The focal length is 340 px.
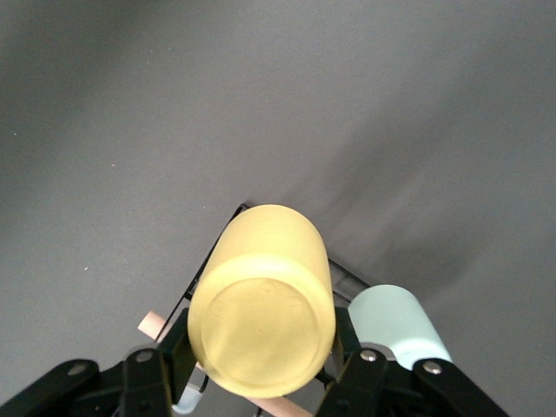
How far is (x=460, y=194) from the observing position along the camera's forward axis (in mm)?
374

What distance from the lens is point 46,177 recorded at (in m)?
0.38

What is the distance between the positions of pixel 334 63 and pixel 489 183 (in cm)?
21.6

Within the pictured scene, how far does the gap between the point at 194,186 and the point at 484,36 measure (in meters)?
0.34

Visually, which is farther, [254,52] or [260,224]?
[254,52]

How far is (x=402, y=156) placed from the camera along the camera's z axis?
0.37 meters

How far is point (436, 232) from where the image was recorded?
0.38 m

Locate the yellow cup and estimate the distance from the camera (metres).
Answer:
(260, 295), 0.130 metres

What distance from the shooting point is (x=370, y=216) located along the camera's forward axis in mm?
380

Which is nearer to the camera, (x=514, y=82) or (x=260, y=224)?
(x=260, y=224)

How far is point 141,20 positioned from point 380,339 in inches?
14.91

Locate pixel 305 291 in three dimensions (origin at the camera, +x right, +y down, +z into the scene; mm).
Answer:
(10, 31, 128)

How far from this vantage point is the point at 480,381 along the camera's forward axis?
41.7cm

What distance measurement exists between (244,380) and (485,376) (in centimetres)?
41.3

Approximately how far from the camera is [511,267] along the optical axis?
389mm

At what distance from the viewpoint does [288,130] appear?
363mm

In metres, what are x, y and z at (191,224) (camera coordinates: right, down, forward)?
(-0.101, 0.017, 0.383)

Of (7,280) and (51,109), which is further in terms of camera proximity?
(7,280)

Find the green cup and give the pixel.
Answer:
(400, 325)
